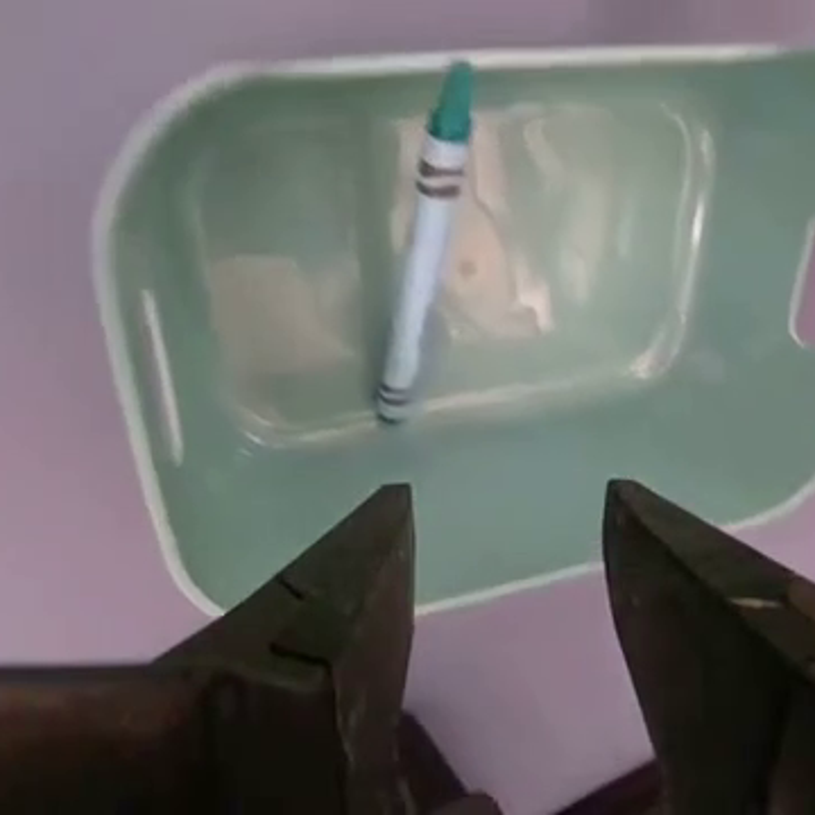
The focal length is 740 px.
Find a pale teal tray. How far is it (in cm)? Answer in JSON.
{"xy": [671, 157], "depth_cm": 18.7}
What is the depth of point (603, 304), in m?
0.20
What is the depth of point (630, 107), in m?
0.18
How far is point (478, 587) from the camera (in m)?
0.16
